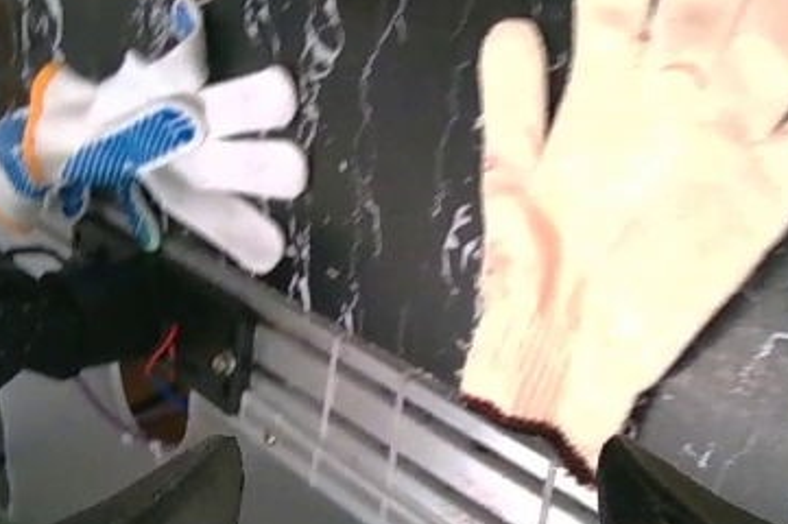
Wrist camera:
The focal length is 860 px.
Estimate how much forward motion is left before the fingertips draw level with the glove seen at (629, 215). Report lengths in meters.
Approx. 0.150 m

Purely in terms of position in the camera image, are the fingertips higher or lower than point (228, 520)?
Higher

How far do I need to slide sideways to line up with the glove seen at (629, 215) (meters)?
Right by 0.072 m

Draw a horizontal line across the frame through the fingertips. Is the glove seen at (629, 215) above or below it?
Above

